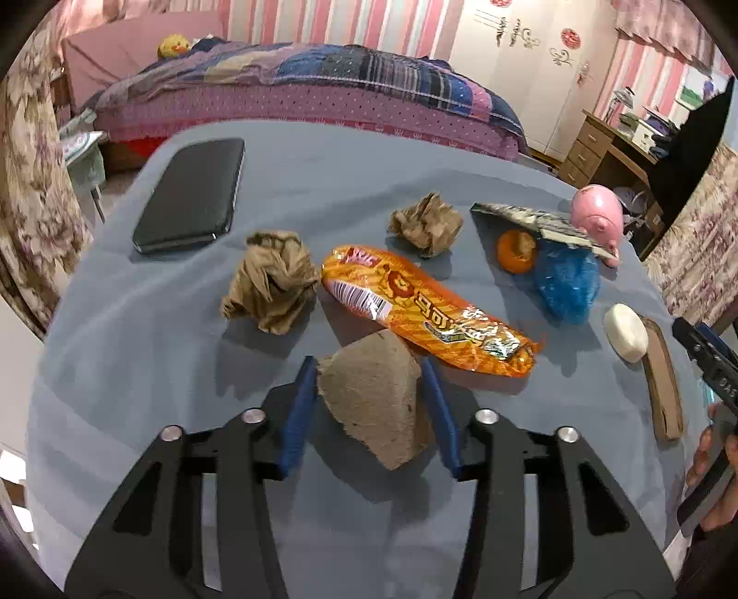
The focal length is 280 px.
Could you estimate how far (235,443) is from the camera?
60 millimetres

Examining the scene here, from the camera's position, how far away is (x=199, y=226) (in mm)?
165

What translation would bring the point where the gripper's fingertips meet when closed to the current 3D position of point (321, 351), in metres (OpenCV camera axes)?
(-0.024, -0.005, 0.012)

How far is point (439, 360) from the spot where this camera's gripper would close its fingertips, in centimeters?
4.2

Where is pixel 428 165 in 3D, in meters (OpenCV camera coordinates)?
(0.065, -0.138, 0.283)

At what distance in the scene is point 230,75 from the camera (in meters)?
0.751

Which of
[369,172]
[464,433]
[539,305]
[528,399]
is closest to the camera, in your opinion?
[464,433]

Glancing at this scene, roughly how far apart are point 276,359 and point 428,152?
0.978ft

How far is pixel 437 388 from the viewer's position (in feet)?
0.299

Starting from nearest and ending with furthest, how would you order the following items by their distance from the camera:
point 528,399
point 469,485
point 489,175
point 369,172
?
point 469,485, point 528,399, point 369,172, point 489,175

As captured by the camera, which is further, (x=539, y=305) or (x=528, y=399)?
(x=539, y=305)

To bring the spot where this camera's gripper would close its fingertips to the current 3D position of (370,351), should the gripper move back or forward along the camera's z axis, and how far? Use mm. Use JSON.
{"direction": "back", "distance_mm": 20}

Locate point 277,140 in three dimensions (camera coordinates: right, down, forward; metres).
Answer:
(-0.101, -0.169, 0.272)

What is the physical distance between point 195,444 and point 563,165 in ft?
8.616

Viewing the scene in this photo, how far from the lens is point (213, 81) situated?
74.7 cm

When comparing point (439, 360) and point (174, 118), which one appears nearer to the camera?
point (439, 360)

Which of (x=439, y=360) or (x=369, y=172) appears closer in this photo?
(x=439, y=360)

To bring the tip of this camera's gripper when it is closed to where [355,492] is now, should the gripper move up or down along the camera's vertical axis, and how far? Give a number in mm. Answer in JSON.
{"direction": "down", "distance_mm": 52}

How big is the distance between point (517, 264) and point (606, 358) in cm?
11.7

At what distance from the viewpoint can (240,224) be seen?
18.4cm

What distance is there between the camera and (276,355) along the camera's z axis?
13.7 centimetres

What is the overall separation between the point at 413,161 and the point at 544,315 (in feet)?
0.669

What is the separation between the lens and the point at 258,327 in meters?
0.138

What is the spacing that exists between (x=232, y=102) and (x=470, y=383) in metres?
1.195

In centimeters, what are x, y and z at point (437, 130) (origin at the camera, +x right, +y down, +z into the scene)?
(26.5, -62.7, 94.9)

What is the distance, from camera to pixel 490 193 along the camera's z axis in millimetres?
269

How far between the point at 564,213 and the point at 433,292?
280mm
